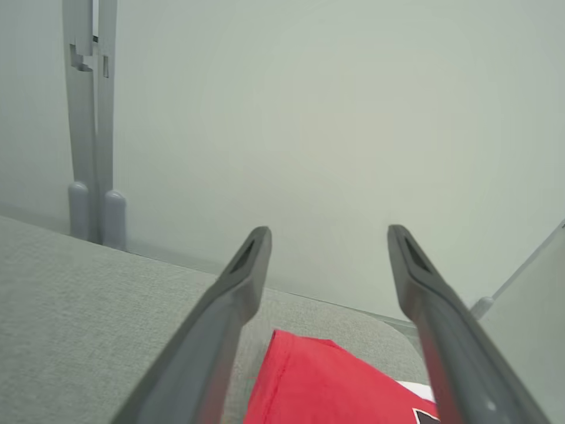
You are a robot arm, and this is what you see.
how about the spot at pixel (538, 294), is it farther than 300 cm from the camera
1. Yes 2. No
2. No

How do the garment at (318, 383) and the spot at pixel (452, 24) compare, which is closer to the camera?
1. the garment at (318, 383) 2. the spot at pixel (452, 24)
1. the garment at (318, 383)

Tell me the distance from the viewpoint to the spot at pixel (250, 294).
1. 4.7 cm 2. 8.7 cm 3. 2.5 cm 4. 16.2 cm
2. 8.7 cm

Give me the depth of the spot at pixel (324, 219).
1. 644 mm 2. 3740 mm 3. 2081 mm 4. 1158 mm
1. 644 mm

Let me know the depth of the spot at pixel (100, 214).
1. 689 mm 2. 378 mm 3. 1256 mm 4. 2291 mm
1. 689 mm

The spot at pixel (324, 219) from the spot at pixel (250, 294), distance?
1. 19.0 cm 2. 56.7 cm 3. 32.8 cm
2. 56.7 cm

